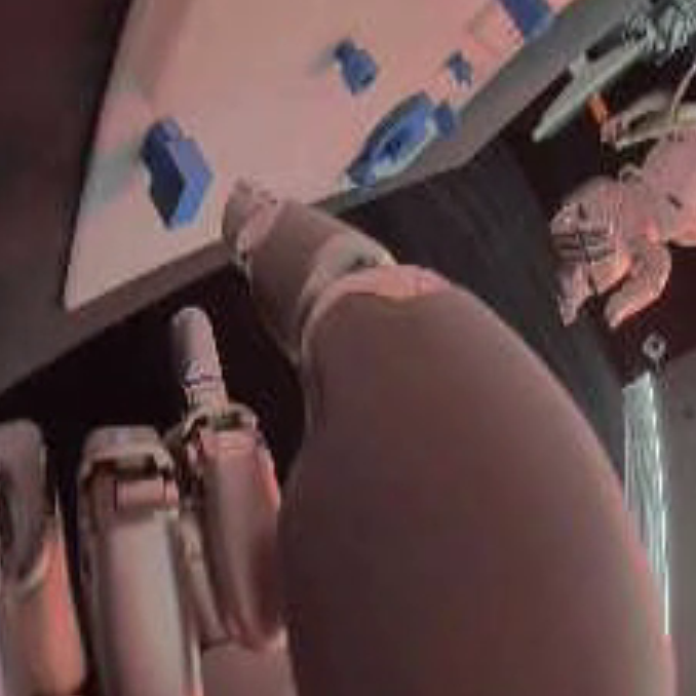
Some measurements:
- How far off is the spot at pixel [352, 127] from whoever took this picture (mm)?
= 253
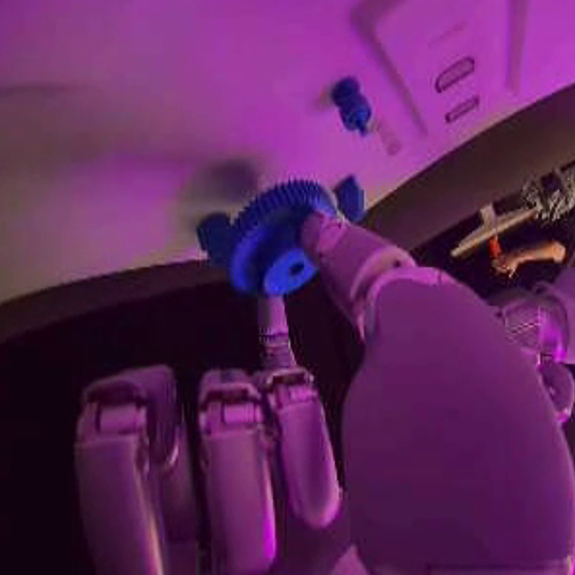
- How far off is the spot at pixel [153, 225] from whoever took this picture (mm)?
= 137
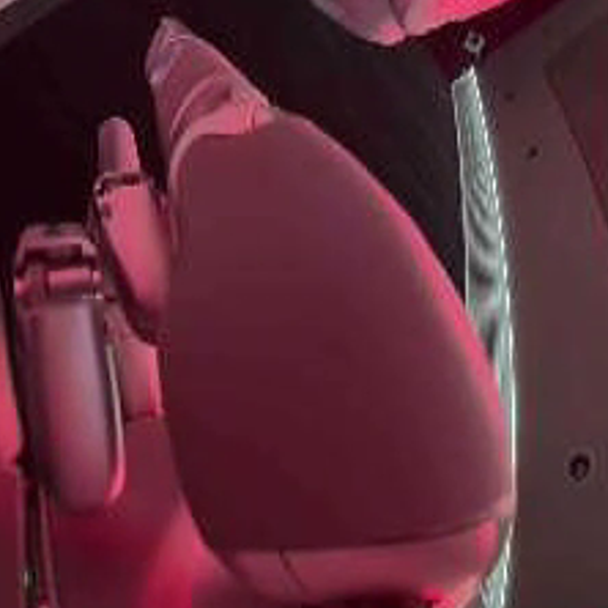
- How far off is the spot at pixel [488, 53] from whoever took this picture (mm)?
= 2608
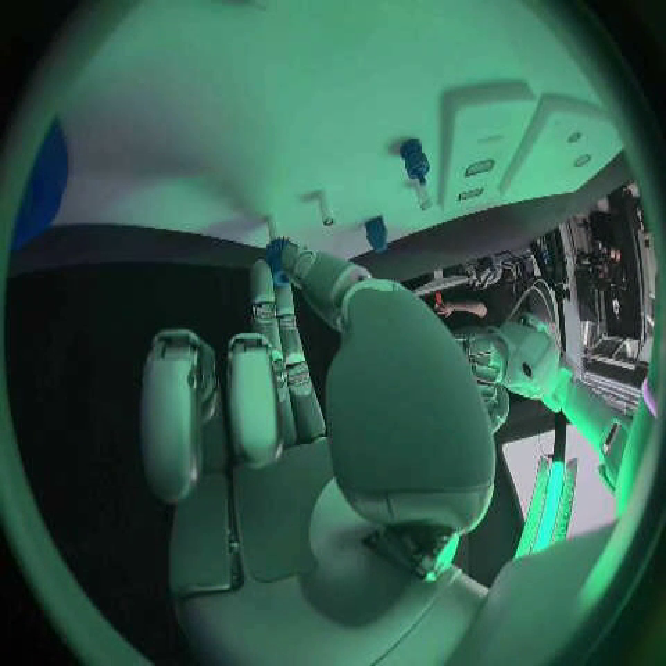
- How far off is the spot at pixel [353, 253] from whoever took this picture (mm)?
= 248
